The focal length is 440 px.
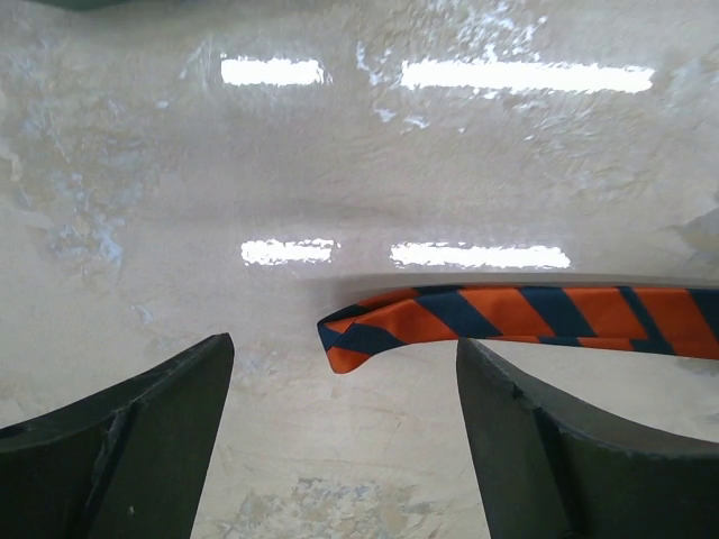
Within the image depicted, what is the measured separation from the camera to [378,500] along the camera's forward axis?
12.48 inches

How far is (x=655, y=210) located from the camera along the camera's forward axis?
9.51 inches

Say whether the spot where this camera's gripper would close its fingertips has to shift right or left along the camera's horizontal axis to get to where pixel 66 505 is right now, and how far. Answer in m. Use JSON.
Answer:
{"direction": "left", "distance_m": 0.037}

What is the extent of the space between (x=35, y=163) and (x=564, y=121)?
284 millimetres

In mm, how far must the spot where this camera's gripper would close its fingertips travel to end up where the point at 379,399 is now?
151

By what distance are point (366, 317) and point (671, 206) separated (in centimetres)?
18.0

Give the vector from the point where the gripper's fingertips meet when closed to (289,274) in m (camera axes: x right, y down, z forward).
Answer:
(-0.037, -0.024, 0.109)

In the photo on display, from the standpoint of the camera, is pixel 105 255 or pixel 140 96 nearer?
pixel 140 96

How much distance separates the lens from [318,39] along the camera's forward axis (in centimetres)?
21.4

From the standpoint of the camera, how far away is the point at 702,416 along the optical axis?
0.29 meters

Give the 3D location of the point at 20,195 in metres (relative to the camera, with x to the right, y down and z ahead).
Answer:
(-0.193, -0.043, 0.242)

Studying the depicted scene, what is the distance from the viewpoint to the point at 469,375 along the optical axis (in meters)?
0.13

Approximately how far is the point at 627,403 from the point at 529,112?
20.0 cm

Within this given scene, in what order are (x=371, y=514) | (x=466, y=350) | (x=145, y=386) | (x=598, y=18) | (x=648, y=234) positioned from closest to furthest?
(x=145, y=386) < (x=466, y=350) < (x=598, y=18) < (x=648, y=234) < (x=371, y=514)

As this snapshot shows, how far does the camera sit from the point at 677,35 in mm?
212

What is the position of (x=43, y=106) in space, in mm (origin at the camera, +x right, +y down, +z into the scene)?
(-168, -87, 225)

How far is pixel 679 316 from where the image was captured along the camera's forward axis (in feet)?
0.82

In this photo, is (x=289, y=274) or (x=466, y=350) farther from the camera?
(x=289, y=274)

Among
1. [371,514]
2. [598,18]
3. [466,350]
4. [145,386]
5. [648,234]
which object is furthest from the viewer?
[371,514]

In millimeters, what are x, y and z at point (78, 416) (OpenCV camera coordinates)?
(-53, 26, 80)

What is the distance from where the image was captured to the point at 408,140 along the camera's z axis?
0.755ft

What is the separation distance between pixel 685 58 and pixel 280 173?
0.698 feet

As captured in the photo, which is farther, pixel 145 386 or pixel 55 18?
pixel 55 18

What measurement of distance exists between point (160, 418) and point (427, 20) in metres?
0.21

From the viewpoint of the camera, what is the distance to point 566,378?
280 mm

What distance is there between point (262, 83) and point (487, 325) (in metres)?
0.18

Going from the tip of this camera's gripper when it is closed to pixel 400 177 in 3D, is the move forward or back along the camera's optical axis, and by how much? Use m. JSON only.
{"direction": "forward", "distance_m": 0.089}
